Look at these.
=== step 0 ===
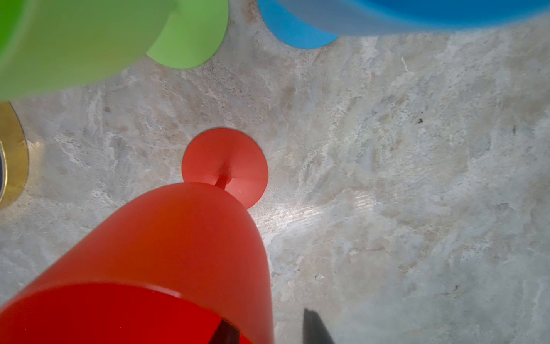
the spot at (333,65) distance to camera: 19.8 centimeters
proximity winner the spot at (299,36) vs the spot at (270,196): the spot at (299,36)
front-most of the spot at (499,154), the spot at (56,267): the spot at (56,267)
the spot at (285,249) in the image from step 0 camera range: 25.7 centimeters
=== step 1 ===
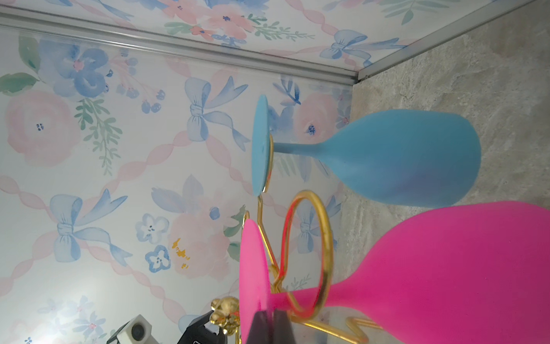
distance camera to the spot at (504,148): 31.8 centimeters
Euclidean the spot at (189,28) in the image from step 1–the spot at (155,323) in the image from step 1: 65.0 centimeters
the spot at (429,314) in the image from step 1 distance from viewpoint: 11.6 centimeters
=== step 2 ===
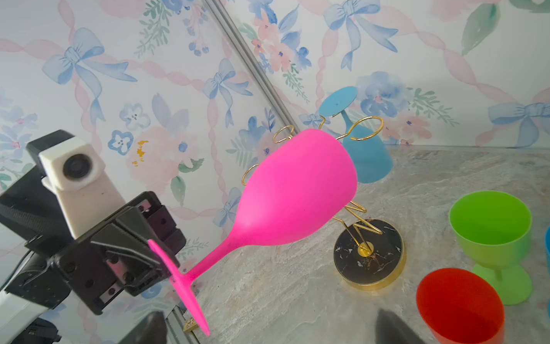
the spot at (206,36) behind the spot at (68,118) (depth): 20.9 centimeters
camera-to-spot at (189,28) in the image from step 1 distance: 54.7 centimeters
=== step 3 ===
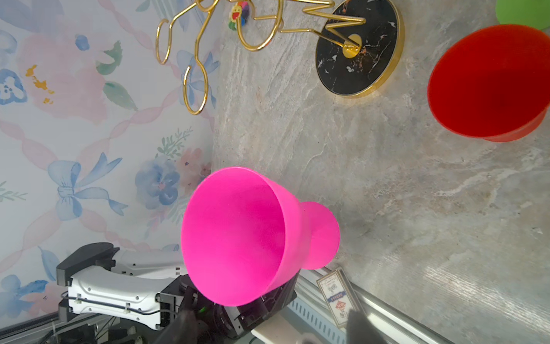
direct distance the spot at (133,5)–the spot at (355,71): 56.6 centimeters
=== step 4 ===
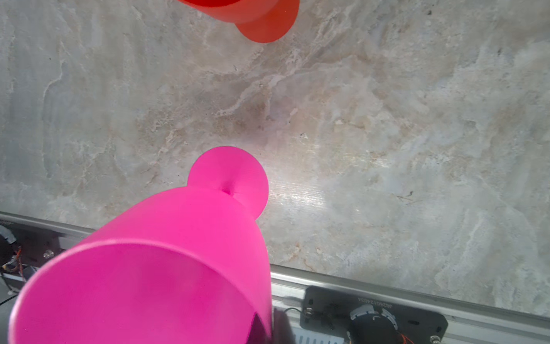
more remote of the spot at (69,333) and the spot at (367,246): the spot at (367,246)
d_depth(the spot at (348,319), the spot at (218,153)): 15.7 centimeters
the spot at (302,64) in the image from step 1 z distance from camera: 66.0 centimeters
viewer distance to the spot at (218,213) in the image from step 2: 89.9 centimeters
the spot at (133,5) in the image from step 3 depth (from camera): 63.7 centimeters
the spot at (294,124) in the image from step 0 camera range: 21.3 centimeters
